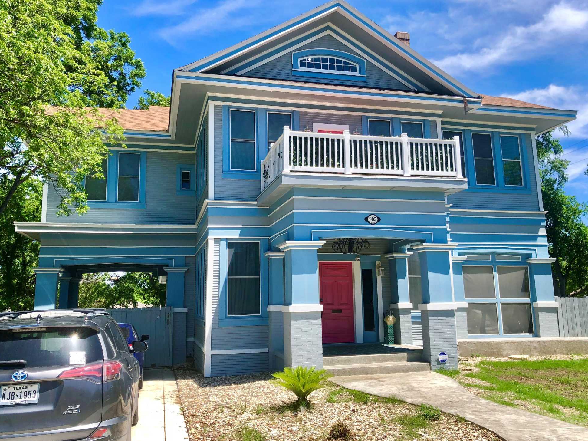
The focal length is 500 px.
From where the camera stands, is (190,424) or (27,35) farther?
(27,35)

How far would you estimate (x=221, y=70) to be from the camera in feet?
43.0

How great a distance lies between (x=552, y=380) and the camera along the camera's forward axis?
994 centimetres

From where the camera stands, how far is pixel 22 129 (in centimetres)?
1141

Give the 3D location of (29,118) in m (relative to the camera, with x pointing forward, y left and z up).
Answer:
(11.38, 6.06, 2.33)

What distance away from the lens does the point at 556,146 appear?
24563mm

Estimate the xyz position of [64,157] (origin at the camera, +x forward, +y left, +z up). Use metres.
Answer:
(12.64, 5.84, 1.60)

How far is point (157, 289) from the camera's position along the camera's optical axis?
29835 mm

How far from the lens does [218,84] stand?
12384 millimetres

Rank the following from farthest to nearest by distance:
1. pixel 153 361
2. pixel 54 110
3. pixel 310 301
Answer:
pixel 54 110 → pixel 153 361 → pixel 310 301

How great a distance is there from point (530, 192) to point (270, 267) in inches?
356

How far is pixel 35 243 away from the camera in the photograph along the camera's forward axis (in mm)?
24988

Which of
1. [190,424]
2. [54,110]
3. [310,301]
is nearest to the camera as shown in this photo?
[190,424]

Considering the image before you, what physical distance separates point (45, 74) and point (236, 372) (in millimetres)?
7982

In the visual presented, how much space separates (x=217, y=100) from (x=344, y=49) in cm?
420

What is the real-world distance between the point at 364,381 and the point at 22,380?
22.2 feet

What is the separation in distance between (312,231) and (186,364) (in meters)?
6.51

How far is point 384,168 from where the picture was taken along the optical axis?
1114cm

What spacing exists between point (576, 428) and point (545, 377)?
393 centimetres

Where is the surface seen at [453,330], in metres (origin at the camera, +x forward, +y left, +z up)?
(11.15, -3.55, -2.44)

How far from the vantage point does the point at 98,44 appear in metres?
16.2

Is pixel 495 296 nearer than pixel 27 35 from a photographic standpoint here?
No
